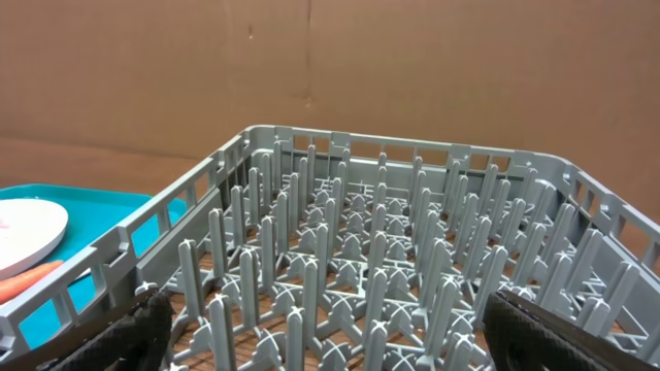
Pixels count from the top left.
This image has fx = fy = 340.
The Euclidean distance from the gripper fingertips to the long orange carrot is 371 mm.
